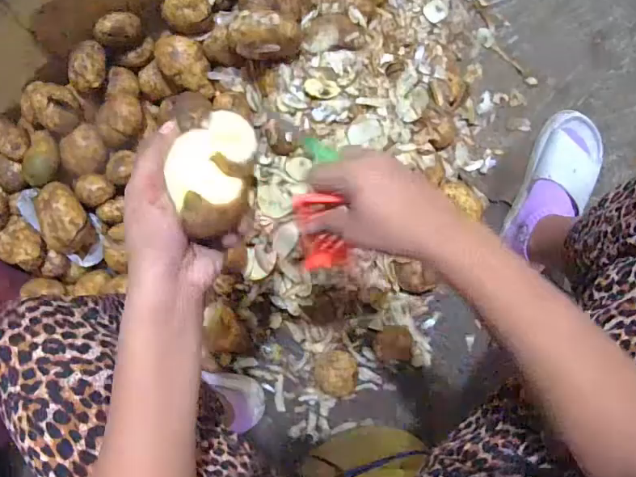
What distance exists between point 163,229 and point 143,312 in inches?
2.08

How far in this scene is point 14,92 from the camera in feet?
2.254

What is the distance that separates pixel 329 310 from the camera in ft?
2.346

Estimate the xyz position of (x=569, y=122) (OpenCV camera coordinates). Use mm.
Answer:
(382, -169, 666)

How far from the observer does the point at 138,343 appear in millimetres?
287

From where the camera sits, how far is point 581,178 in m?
0.656

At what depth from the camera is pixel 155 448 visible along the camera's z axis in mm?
279

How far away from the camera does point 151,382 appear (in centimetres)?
28.4

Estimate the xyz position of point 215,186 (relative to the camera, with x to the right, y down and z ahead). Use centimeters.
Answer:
(-6.0, -3.1, 29.3)

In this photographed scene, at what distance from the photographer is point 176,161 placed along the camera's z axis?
0.300 metres

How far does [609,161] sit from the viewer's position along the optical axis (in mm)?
706

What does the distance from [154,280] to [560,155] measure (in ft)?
1.979

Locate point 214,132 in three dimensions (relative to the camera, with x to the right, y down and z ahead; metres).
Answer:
(-0.063, -0.065, 0.298)

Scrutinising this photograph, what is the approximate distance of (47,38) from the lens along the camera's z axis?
615mm
